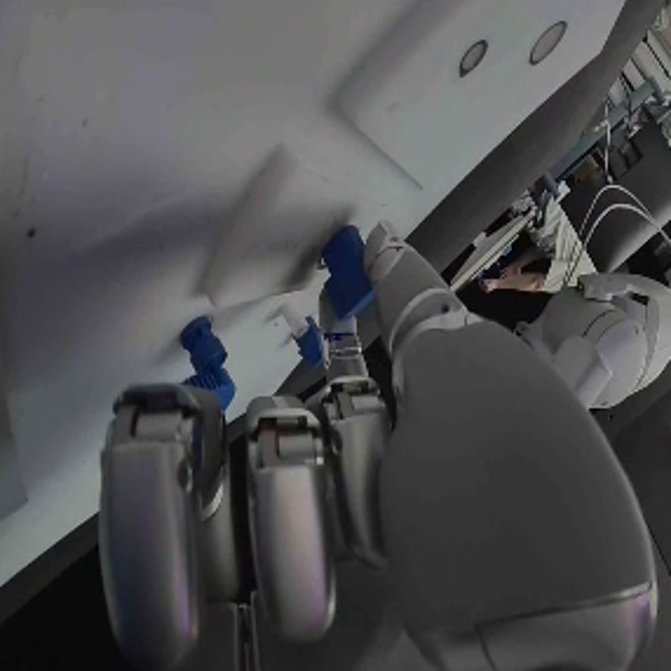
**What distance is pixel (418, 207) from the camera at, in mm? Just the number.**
191

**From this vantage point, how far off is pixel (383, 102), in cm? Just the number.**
8.1

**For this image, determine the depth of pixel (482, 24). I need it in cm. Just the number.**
7.1

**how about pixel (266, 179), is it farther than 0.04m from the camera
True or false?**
True

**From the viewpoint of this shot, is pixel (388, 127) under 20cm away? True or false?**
True

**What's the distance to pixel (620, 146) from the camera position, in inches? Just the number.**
34.4

